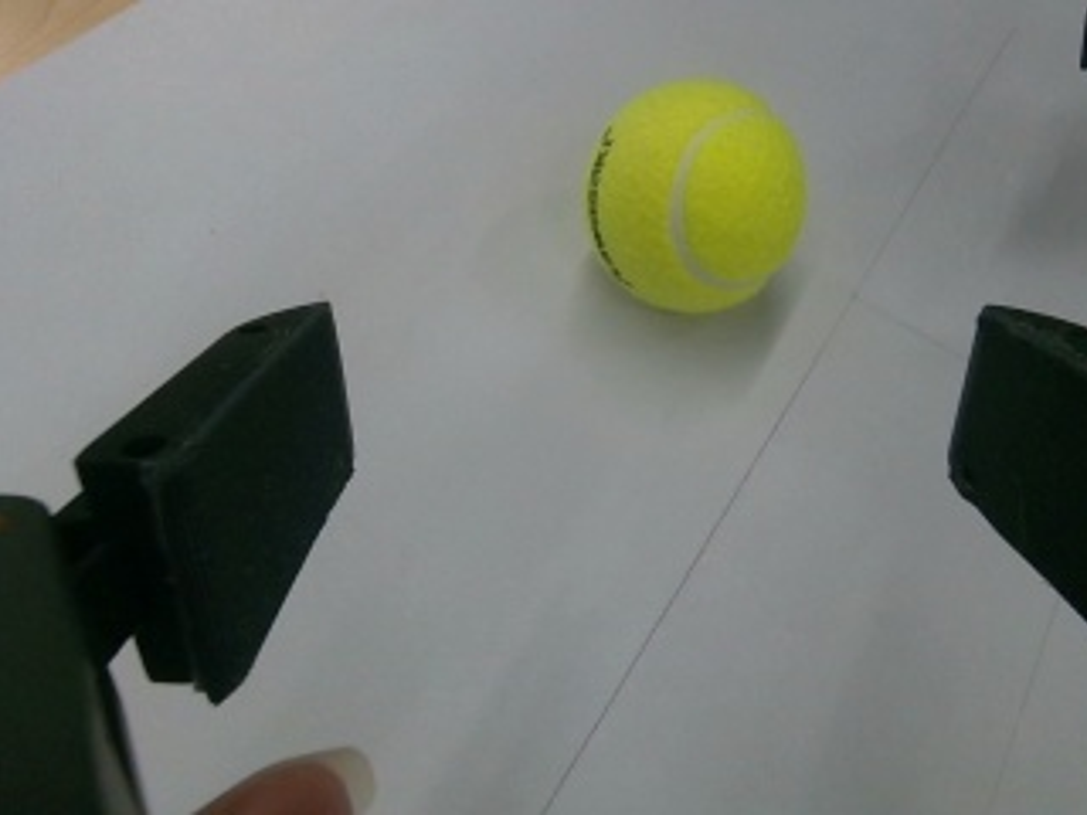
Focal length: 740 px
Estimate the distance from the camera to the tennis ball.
Its depth is about 191 millimeters.
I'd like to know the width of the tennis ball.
About 61 millimeters across.
